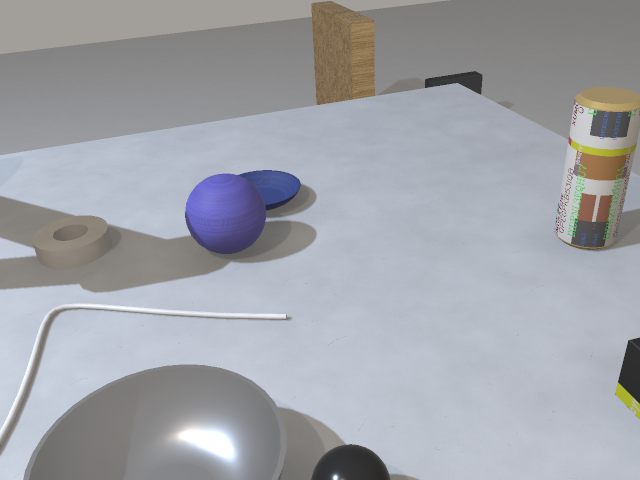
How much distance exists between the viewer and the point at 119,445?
14.89 inches

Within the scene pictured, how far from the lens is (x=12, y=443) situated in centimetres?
40.2

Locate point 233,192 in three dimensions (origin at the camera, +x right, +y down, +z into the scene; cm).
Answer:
(-7.5, -4.1, 55.0)

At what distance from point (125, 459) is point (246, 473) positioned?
7.5 cm

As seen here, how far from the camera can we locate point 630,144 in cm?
51.5

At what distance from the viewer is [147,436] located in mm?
386

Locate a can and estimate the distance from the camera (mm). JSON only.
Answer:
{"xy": [597, 166], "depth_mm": 523}

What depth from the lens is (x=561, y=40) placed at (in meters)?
3.929

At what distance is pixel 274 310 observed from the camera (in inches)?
20.11

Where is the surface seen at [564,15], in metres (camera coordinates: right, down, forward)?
(1.751, -1.608, 4.543)

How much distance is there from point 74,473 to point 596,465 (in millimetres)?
297

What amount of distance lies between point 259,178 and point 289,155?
0.095 m

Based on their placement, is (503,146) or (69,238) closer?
(69,238)

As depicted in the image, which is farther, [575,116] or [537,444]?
[575,116]

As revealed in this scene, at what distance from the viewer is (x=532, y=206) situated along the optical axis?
2.106ft

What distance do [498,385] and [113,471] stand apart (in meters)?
0.249

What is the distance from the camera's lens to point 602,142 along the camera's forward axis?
1.681ft

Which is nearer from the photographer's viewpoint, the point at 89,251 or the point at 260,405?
the point at 260,405
